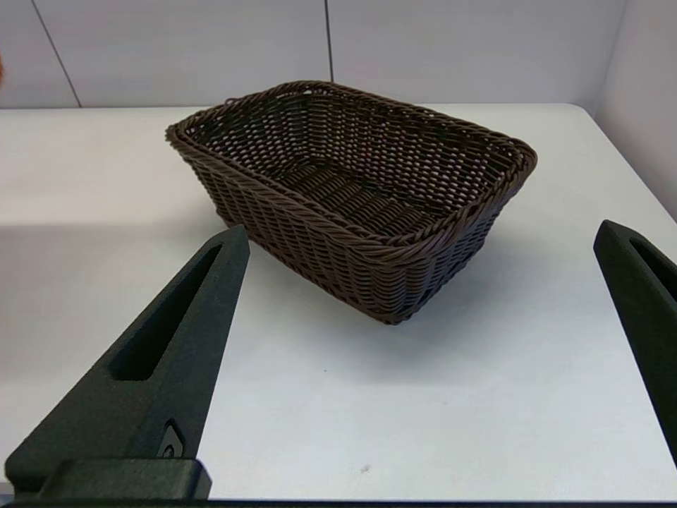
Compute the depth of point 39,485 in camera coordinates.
6.7cm

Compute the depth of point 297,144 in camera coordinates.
54.2cm

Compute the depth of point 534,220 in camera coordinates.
44.3cm

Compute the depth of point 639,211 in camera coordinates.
44.0cm

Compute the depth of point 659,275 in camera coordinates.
9.5cm

